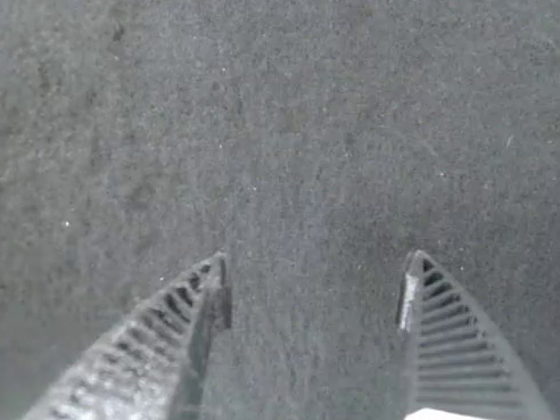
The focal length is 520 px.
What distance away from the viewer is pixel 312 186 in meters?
0.169

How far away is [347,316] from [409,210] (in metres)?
0.039

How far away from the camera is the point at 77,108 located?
185 mm

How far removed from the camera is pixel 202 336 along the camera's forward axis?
108 millimetres

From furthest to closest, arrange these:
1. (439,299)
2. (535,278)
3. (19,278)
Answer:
1. (19,278)
2. (535,278)
3. (439,299)

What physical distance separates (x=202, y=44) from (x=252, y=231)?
0.226 ft

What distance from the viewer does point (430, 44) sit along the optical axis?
0.170m

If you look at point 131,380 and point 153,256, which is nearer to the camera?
point 131,380

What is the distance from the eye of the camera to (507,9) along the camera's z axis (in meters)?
0.168

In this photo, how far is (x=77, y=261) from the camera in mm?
177

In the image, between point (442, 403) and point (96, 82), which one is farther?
point (96, 82)

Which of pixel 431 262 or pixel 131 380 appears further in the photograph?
pixel 431 262

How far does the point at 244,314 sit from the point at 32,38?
129 millimetres

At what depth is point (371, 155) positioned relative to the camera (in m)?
0.168

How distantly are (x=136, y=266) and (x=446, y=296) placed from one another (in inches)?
4.11

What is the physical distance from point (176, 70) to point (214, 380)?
0.348 feet

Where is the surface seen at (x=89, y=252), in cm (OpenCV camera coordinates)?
(-6.5, 1.4, 17.7)

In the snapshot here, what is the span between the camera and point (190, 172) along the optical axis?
17.5cm

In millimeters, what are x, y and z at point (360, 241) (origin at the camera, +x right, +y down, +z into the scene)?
(25, 10, 164)

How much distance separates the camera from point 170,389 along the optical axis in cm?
8.7

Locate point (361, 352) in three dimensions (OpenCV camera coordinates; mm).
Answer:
(25, 44, 159)

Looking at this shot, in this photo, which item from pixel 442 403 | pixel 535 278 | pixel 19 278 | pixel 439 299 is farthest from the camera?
pixel 19 278

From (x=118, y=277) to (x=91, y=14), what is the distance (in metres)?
0.097
